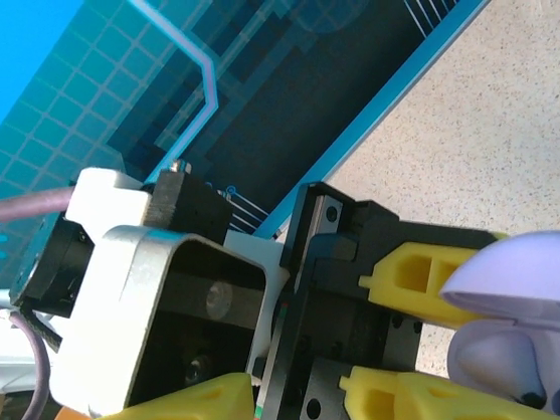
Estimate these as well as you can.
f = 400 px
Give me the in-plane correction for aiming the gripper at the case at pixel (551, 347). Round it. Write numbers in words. right: five centimetres and up: two centimetres
